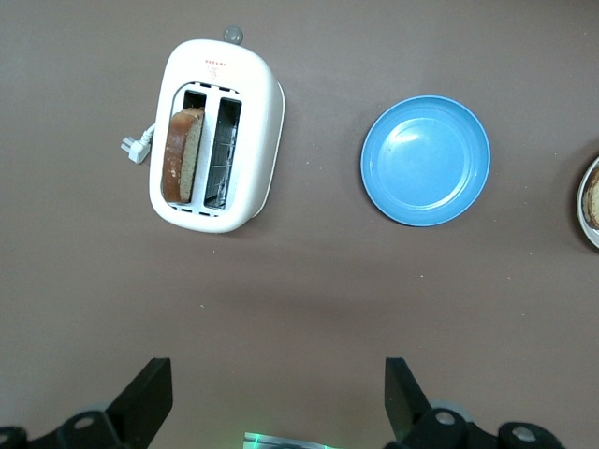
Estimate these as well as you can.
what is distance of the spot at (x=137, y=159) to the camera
56.3 cm
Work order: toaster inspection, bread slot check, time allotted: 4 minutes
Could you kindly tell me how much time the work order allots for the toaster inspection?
The work order allots 4 minutes for the toaster inspection.
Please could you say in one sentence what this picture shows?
The picture shows a robot gripper's view of a surface with a toaster holding a slice of bread, a blue plate and part of a white dish.
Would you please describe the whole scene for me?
A white toaster with a slice of bread in one of its slots sits on a plain brownish-grey surface, with its plug lying beside it. To its right is an empty blue plate, and a white dish holding what looks like bread is partly visible at the right edge. Two black gripper fingers reach in from the bottom of the view.
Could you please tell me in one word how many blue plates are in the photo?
One
